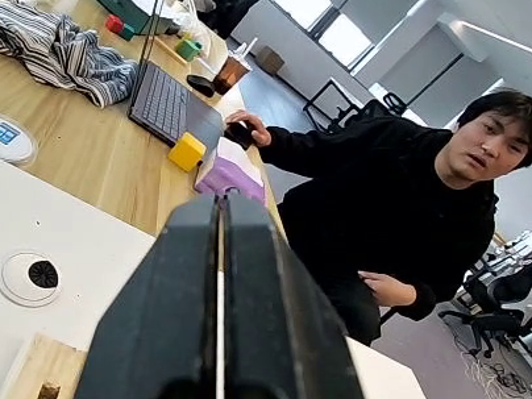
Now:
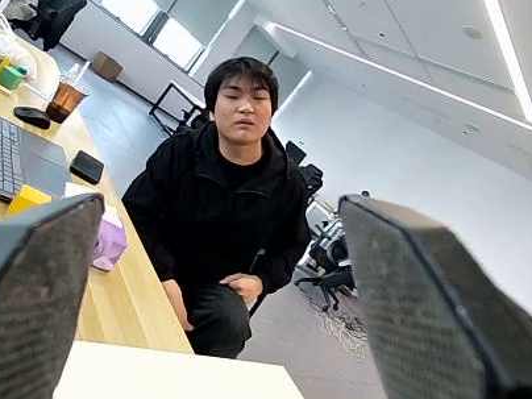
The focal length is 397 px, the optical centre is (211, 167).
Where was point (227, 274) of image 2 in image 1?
[369, 270]
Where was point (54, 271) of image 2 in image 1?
on the gripper
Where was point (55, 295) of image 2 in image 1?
on the gripper
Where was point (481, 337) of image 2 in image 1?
on the gripper
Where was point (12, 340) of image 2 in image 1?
on the gripper
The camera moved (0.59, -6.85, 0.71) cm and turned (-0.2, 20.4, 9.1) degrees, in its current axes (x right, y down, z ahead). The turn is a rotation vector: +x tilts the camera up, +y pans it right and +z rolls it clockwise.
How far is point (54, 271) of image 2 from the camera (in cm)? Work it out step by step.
Match in image 1: it moves with the camera, so can't triangulate
Depth by eye ≈ 7.4 cm
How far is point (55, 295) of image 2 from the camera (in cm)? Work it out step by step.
Match in image 1: it moves with the camera, so can't triangulate
Depth by eye ≈ 7.5 cm
